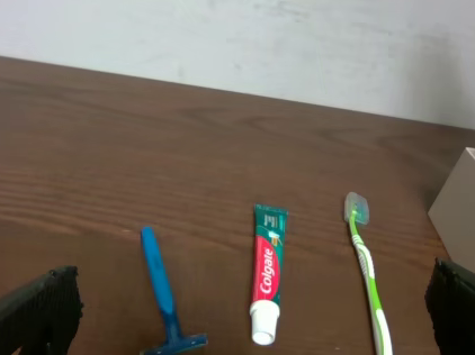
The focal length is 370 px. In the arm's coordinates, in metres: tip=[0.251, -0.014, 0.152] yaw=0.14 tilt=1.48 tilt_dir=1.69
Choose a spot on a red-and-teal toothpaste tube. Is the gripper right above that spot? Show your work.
Red-and-teal toothpaste tube: at (270, 216)
Going straight down, the gripper lands: below the image
Offset right in the image ≈ 0.054 m
Offset up in the image ≈ 0.205 m
Image right, in the arm's axes = (cos(yaw), sin(yaw)) = (cos(0.14), sin(0.14)) = (0.990, 0.140)
Image up, in the arm's axes = (-sin(yaw), cos(yaw)) = (-0.140, 0.990)
Move = offset right * image right + offset up * image up = 0.054 * (0.990, 0.140) + 0.205 * (-0.140, 0.990) = (0.025, 0.211) m
New position = tip + move = (0.251, -0.014) + (0.025, 0.211) = (0.276, 0.197) m
Distance to move = sqrt(0.025^2 + 0.211^2) = 0.212 m
Lined up (within 0.02 m)? 0.212 >= 0.02, so no
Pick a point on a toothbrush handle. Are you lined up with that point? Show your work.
Toothbrush handle: at (383, 338)
Going straight down, the gripper lands: below the image
Offset right in the image ≈ 0.133 m
Offset up in the image ≈ 0.091 m
Image right, in the arm's axes = (cos(yaw), sin(yaw)) = (cos(0.14), sin(0.14)) = (0.990, 0.140)
Image up, in the arm's axes = (-sin(yaw), cos(yaw)) = (-0.140, 0.990)
Move = offset right * image right + offset up * image up = 0.133 * (0.990, 0.140) + 0.091 * (-0.140, 0.990) = (0.119, 0.109) m
New position = tip + move = (0.251, -0.014) + (0.119, 0.109) = (0.370, 0.095) m
Distance to move = sqrt(0.119^2 + 0.109^2) = 0.161 m
Lined up (within 0.02 m)? 0.161 >= 0.02, so no
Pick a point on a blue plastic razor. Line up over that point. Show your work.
Blue plastic razor: at (160, 282)
Going straight down, the gripper lands: below the image
Offset right in the image ≈ -0.033 m
Offset up in the image ≈ 0.115 m
Image right, in the arm's axes = (cos(yaw), sin(yaw)) = (cos(0.14), sin(0.14)) = (0.990, 0.140)
Image up, in the arm's axes = (-sin(yaw), cos(yaw)) = (-0.140, 0.990)
Move = offset right * image right + offset up * image up = -0.033 * (0.990, 0.140) + 0.115 * (-0.140, 0.990) = (-0.049, 0.109) m
New position = tip + move = (0.251, -0.014) + (-0.049, 0.109) = (0.202, 0.095) m
Distance to move = sqrt((-0.049)^2 + 0.109^2) = 0.120 m
Lined up before moving (within 0.02 m)? 0.120 >= 0.02, so no
